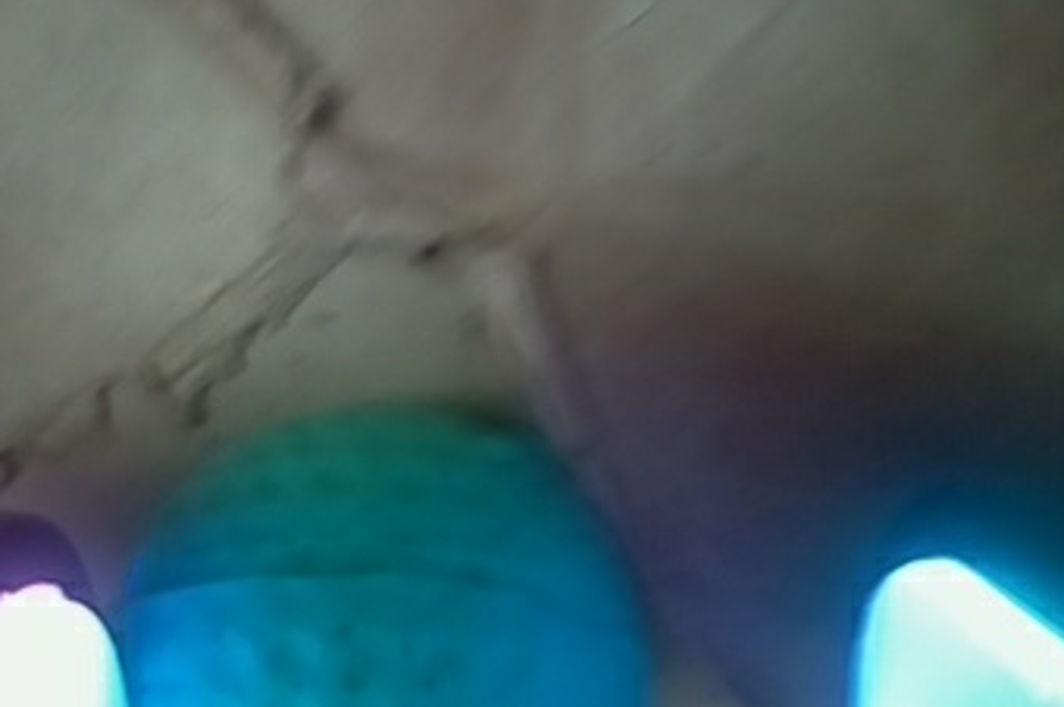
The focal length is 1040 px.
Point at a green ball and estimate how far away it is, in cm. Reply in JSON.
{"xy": [386, 642], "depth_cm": 6.3}
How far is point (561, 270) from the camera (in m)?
0.092
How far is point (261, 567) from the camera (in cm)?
6.6
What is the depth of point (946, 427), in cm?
9.1
